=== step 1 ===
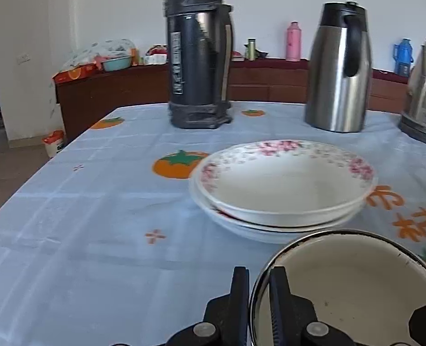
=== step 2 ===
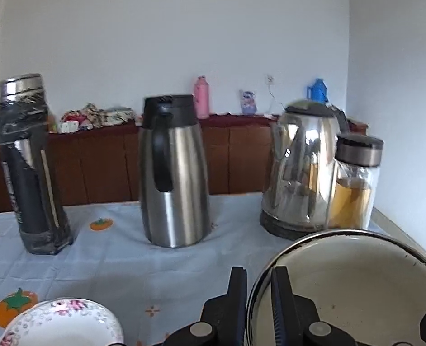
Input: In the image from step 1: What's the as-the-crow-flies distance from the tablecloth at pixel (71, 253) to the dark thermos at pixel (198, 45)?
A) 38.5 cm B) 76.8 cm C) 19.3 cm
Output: A)
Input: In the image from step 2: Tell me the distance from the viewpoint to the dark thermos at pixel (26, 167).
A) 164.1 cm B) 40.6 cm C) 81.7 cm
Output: B)
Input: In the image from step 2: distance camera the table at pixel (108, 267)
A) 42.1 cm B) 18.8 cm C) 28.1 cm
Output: A)
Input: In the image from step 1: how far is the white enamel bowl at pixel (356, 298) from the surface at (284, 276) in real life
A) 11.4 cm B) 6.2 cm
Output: B)
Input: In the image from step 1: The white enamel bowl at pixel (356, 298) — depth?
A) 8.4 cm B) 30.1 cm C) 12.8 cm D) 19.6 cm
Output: C)
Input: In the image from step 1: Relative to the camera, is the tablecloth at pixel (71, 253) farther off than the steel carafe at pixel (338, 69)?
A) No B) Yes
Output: A)
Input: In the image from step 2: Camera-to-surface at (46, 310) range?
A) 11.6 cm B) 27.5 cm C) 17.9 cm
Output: B)
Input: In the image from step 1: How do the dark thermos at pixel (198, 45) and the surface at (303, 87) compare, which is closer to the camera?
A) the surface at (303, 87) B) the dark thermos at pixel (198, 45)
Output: B)
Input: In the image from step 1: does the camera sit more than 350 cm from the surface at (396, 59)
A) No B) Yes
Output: A)
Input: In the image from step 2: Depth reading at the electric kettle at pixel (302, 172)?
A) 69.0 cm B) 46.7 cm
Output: B)
